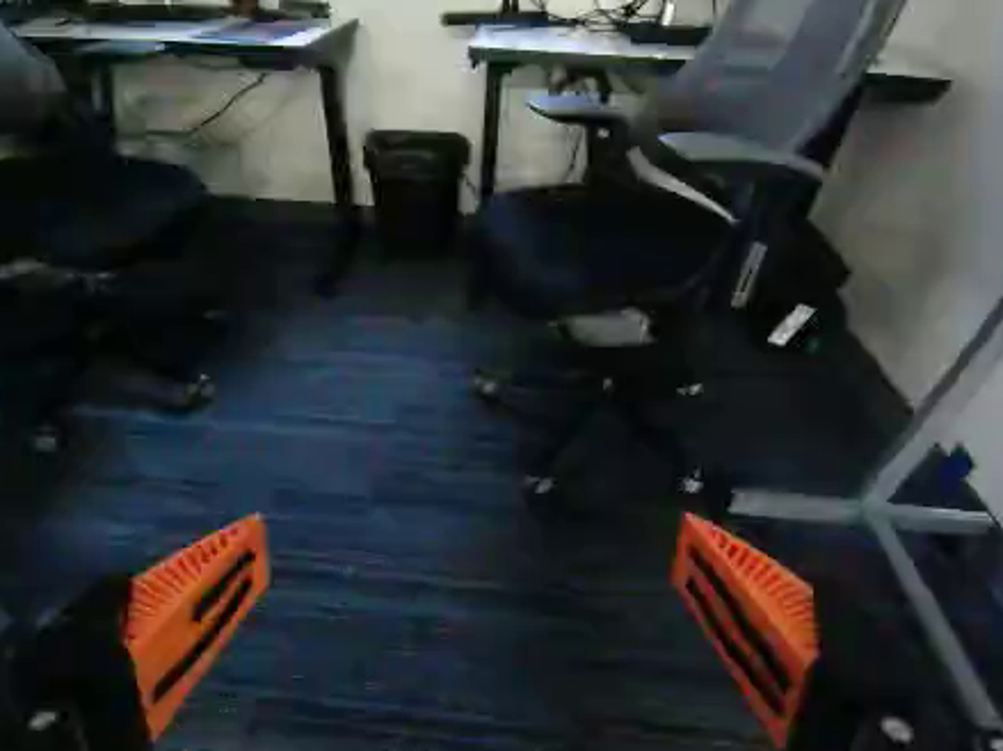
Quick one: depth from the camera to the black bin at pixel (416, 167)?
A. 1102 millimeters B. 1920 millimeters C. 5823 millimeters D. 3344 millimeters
B.
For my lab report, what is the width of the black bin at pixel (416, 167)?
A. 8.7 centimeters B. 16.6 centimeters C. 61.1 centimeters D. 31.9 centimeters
D.
